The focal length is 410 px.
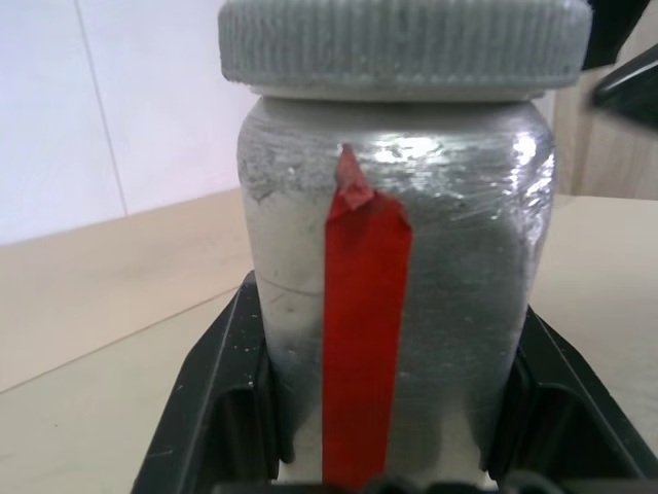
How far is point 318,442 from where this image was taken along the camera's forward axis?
0.064 m

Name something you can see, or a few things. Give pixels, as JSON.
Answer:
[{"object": "red strip", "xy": [361, 340]}]

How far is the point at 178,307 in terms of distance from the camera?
0.330m

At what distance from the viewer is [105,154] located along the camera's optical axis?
1.898ft

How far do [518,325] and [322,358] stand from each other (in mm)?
29

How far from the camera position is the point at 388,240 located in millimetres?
56

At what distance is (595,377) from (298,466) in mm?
49

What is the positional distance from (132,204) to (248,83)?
63.1 cm

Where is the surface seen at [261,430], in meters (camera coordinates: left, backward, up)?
(0.010, -0.062, -0.028)

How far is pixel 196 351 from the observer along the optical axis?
0.213ft

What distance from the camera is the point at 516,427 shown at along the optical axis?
6.2cm

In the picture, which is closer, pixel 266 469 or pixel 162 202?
pixel 266 469

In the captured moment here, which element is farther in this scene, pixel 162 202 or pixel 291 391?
pixel 162 202

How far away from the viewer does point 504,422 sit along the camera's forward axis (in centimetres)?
6.4

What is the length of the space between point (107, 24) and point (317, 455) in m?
0.669

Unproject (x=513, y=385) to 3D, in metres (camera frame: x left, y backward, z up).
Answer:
(-0.029, -0.062, -0.021)

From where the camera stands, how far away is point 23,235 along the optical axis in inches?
20.52
